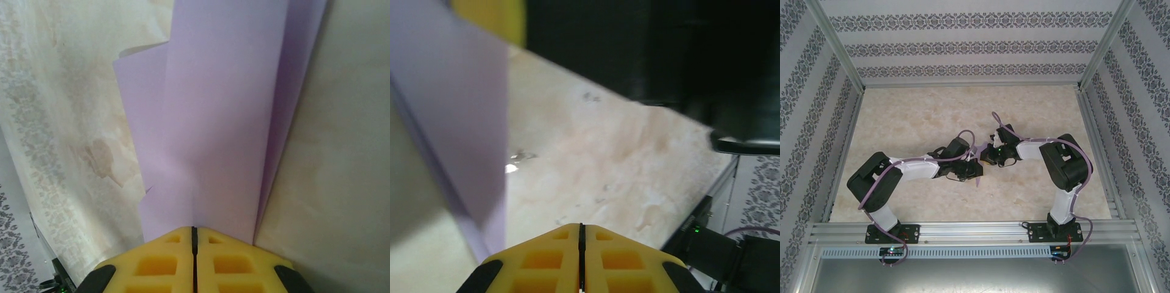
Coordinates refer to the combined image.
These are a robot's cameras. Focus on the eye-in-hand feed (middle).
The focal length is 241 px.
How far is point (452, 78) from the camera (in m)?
0.09
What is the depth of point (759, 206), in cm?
57.2
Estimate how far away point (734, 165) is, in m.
0.56
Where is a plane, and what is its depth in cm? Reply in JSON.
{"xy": [457, 109], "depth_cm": 9.1}
